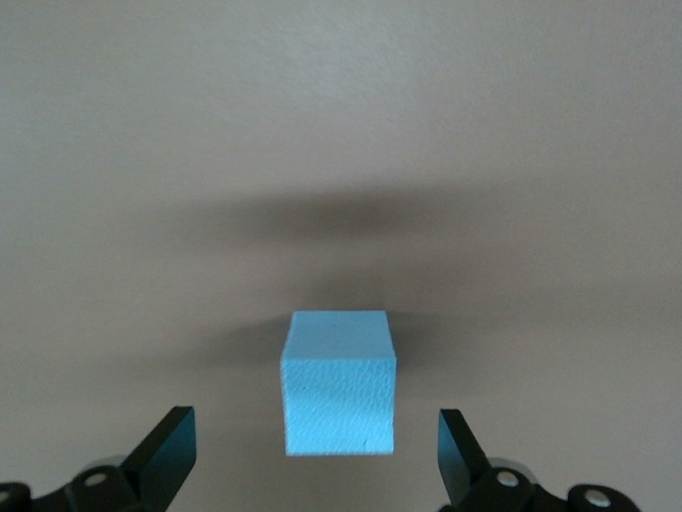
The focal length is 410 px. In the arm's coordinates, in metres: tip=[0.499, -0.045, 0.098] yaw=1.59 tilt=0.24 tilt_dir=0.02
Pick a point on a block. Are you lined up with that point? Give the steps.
Block: pixel (338, 396)
Where the gripper would land: (324, 347)
Offset right in the picture ≈ 0.008 m
Offset up in the picture ≈ -0.024 m
Picture right, in the arm's axes = (cos(yaw), sin(yaw)) = (cos(1.59), sin(1.59)) = (-0.019, 1.000)
Picture up, in the arm's axes = (-sin(yaw), cos(yaw)) = (-1.000, -0.019)
Move = offset right × picture right + offset up × picture up = 0.008 × (-0.019, 1.000) + (-0.024) × (-1.000, -0.019) = (0.024, 0.008) m
New position = tip + move = (0.499, -0.045) + (0.024, 0.008) = (0.523, -0.037) m
Length of the move = √(0.024² + 0.008²) = 0.025 m
Lined up (within 0.02 m)? 0.025 ≥ 0.02, so no
